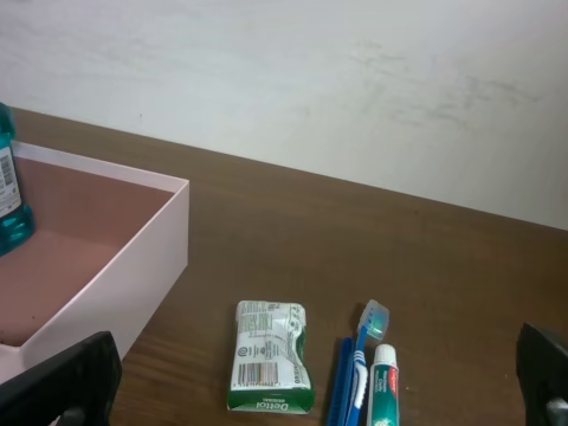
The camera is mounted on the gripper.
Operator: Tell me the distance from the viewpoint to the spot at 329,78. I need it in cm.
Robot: Approximately 55.9 centimetres.
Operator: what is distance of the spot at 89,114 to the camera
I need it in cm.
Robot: Estimated at 65.9 centimetres.
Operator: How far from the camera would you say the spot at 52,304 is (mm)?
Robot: Around 316 millimetres.
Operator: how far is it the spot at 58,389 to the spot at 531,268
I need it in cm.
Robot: Approximately 54.8 centimetres.
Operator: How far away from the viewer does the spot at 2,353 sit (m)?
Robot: That's 0.176 metres.
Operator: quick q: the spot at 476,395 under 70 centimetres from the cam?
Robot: Yes
